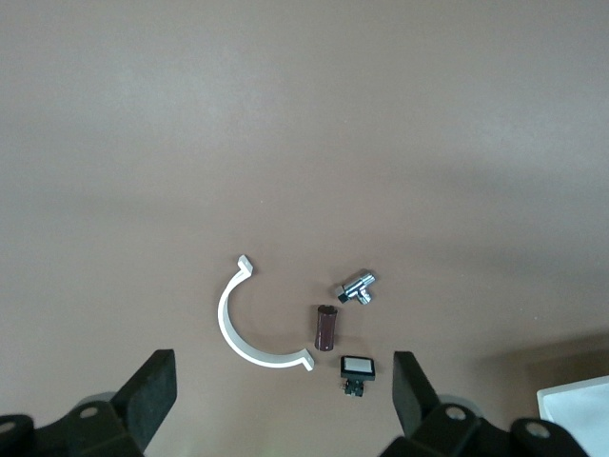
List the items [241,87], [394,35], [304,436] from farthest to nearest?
[304,436]
[241,87]
[394,35]

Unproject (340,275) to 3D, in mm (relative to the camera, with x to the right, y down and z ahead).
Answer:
(47, 62, 535)

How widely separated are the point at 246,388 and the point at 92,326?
0.268m

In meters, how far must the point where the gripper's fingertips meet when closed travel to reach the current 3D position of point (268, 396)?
0.482

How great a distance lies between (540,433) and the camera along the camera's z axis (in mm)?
93

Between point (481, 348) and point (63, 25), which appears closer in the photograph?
point (63, 25)

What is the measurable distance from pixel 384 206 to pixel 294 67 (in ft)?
0.708

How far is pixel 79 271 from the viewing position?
565 millimetres

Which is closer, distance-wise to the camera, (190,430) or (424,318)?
(424,318)

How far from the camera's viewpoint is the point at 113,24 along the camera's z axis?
0.469 meters

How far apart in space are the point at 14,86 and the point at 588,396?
85.2cm

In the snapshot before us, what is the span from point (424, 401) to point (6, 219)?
66.2 cm

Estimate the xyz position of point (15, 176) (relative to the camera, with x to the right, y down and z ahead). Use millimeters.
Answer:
(-425, -81, 532)

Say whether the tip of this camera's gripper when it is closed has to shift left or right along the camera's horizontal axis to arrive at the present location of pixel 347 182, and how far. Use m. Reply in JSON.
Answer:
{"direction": "right", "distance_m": 0.065}

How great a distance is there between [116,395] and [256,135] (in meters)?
0.417

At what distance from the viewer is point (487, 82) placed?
455mm

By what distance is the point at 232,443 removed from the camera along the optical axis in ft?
2.061

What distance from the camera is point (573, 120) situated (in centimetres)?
45.9

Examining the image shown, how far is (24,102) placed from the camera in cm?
50.3

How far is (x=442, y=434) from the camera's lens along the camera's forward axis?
9.6 centimetres

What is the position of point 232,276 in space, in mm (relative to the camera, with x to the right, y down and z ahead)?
(-111, 65, 548)

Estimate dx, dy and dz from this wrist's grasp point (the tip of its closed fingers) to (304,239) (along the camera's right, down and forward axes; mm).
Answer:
(5, -52, 361)

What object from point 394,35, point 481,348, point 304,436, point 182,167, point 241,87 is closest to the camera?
point 394,35

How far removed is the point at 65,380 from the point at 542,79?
0.845 m

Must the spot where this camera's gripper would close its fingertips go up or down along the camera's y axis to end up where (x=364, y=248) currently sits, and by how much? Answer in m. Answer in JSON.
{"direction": "up", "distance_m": 0.039}

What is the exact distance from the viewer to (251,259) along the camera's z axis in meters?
0.539

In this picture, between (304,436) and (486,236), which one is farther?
(304,436)
